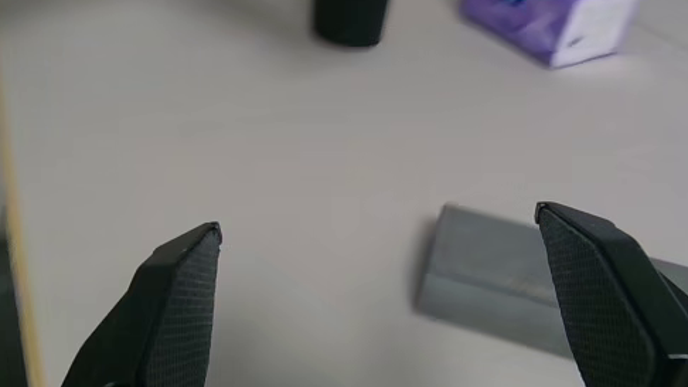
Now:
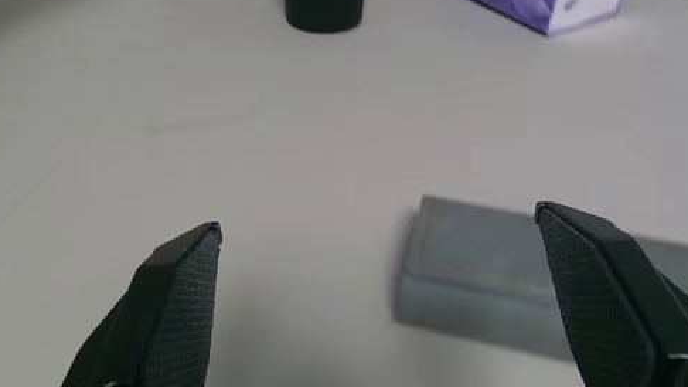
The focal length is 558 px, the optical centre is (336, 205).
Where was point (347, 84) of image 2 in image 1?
[369, 99]
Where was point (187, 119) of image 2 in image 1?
[221, 119]
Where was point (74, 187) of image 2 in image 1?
[117, 174]
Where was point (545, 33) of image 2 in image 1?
[550, 66]
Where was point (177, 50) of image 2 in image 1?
[209, 54]
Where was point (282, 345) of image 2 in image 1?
[314, 328]
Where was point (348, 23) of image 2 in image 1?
[370, 41]
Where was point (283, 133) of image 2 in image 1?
[311, 140]
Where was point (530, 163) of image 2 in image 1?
[535, 184]
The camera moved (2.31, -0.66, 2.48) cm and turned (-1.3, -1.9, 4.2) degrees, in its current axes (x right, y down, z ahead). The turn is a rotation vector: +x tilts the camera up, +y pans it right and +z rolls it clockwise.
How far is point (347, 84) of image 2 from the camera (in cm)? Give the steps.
Same point in image 1: (369, 99)
Lens distortion: small
With the camera's turn undone = (369, 99) rotated by (1.3, 1.9, -4.2) degrees = (379, 83)
Shift in x = 379 - 347 = 32 px
Pixels from centre = 379 - 336 = 43 px
Depth = (focal length * move right - pixels from centre * move ahead) / shift = (558 * 2.31 - 43 * 2.48) / 32 = (1288.98 - 106.64) / 32 = 1182.34 / 32 = 36.9 cm
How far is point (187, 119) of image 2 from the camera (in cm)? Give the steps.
Same point in image 1: (221, 119)
Lens distortion: small
With the camera's turn undone = (221, 119) rotated by (1.3, 1.9, -4.2) degrees = (233, 115)
Shift in x = 233 - 187 = 46 px
Pixels from centre = 233 - 336 = -103 px
Depth = (focal length * move right - pixels from centre * move ahead) / shift = (558 * 2.31 - (-103) * 2.48) / 46 = (1288.98 - (-255.44)) / 46 = 1544.42 / 46 = 33.6 cm
